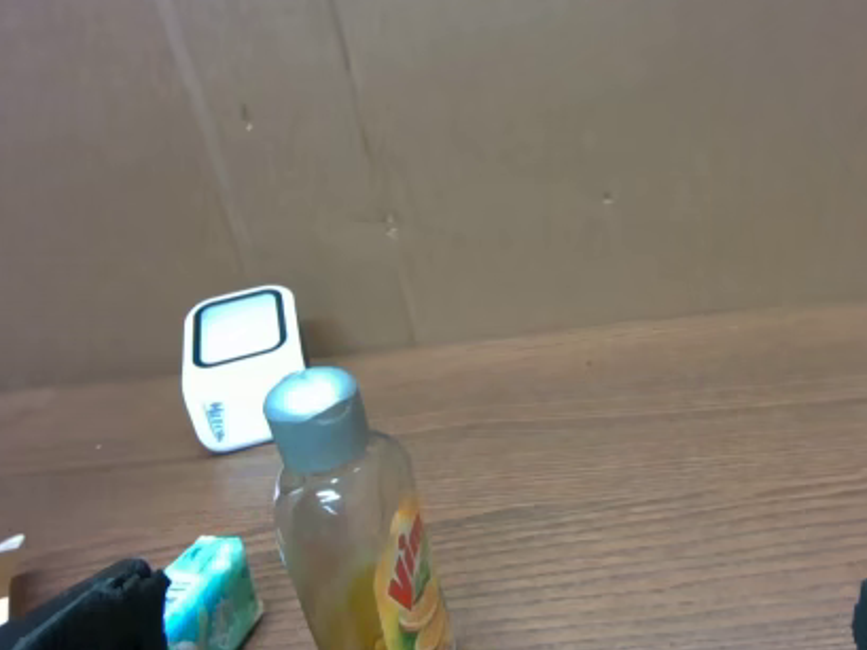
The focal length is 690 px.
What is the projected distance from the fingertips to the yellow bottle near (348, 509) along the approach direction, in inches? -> Roughly 4.4 inches
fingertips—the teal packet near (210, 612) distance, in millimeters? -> Roughly 285 millimeters
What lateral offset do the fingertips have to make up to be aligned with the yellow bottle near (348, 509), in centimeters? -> 6.0 centimeters left
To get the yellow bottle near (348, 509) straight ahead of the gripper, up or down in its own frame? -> Down
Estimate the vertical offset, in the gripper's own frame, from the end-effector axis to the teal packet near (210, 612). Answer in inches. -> 6.9 inches down
